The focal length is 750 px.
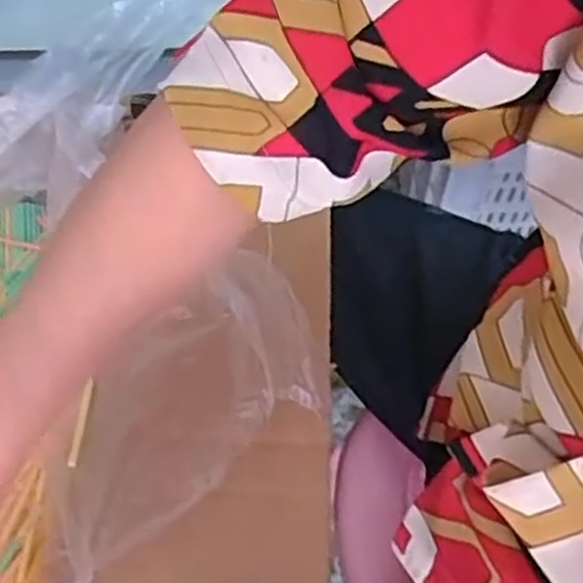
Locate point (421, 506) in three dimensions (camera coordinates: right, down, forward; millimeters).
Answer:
(74, 123, 451)

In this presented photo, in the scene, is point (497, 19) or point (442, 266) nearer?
point (497, 19)

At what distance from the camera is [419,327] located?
0.600 metres

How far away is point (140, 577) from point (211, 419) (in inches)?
3.04

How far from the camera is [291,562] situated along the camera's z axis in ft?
1.156

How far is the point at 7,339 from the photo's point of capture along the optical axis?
11.61 inches

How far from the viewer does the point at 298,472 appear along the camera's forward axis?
36.6cm

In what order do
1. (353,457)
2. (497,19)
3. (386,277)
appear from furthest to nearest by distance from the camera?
(353,457)
(386,277)
(497,19)

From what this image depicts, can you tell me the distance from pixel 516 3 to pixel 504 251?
1.233 ft

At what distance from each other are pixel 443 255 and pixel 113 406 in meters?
0.298

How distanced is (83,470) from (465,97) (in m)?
0.239

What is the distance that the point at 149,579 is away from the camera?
34.4 cm

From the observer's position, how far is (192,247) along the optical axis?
0.994ft

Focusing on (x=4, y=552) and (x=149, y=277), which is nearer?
(x=149, y=277)

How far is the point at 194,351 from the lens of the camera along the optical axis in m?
0.392

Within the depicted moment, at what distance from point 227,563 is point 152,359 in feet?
0.344

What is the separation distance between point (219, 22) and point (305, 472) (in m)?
0.209

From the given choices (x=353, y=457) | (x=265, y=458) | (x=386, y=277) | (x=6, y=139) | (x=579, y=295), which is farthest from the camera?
(x=353, y=457)

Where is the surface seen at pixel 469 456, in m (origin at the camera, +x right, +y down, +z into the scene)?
(0.078, 0.072, 0.347)

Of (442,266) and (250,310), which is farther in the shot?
(442,266)

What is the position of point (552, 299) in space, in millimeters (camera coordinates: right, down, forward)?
(111, 3, 334)

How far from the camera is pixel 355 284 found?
574 millimetres

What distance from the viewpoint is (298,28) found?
26.3cm
